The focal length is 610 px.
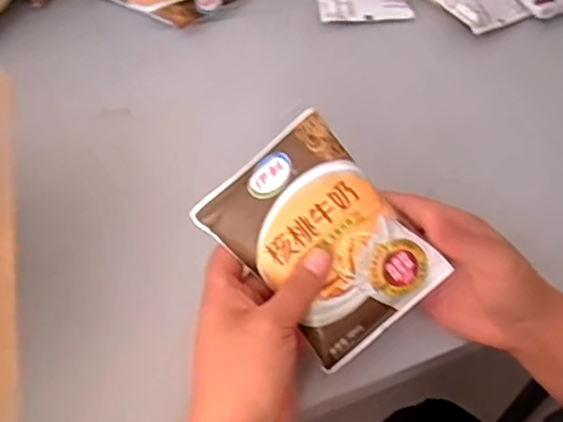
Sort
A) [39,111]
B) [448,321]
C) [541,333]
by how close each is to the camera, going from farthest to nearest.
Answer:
1. [39,111]
2. [448,321]
3. [541,333]

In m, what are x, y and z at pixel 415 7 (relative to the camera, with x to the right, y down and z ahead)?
(0.147, -0.222, 0.646)

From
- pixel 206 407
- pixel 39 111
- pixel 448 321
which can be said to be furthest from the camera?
pixel 39 111

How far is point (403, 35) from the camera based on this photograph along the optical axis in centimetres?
65.3

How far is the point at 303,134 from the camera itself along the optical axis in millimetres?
390

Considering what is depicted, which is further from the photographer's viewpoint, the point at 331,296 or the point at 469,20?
the point at 469,20

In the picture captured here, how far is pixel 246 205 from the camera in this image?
38.5 centimetres

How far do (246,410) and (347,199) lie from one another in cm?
13.5

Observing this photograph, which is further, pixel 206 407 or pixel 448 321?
pixel 448 321

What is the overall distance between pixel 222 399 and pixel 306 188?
0.428 ft

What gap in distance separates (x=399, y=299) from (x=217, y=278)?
0.112 m

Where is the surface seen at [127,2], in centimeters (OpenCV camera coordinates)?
(-15.1, -20.9, 63.2)

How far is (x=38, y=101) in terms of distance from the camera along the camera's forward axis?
1.854ft

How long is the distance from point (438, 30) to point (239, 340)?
1.485 feet

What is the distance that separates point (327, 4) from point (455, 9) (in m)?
0.133

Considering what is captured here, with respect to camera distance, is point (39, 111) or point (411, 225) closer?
point (411, 225)

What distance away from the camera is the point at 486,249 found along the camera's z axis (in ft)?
1.181

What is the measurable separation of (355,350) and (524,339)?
10.7 centimetres

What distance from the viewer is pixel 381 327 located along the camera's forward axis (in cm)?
38.2

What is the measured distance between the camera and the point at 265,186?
383mm

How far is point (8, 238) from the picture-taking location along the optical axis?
355 millimetres

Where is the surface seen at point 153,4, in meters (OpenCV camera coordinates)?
(-0.123, -0.203, 0.615)

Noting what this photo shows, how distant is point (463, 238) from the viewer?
0.357 metres
